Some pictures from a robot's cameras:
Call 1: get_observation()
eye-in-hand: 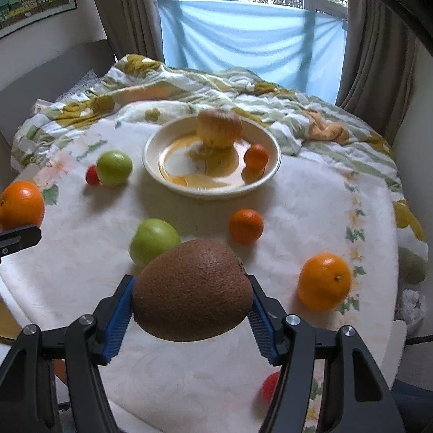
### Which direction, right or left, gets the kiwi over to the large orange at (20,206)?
Left.

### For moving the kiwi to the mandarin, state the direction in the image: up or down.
Up.

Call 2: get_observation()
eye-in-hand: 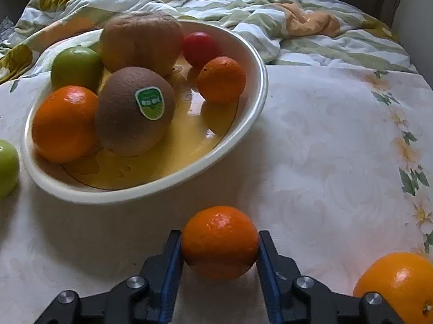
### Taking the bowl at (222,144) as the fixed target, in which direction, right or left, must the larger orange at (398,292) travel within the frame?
Left.

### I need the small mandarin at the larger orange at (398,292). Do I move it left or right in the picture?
Right.

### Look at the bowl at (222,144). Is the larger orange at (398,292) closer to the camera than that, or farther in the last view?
Closer.

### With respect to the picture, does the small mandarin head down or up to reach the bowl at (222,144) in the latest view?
Up.

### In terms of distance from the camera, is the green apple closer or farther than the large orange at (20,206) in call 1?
Farther.

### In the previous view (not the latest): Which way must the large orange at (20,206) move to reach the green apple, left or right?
Right.

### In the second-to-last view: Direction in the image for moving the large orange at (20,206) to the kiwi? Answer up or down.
Down.

